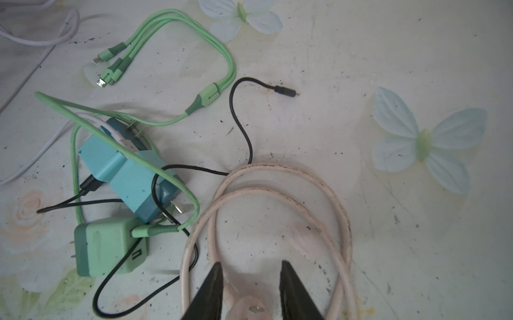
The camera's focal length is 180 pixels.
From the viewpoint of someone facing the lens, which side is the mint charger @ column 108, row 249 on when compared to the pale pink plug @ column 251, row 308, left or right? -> right
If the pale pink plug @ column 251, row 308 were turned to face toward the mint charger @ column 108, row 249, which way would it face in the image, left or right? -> left
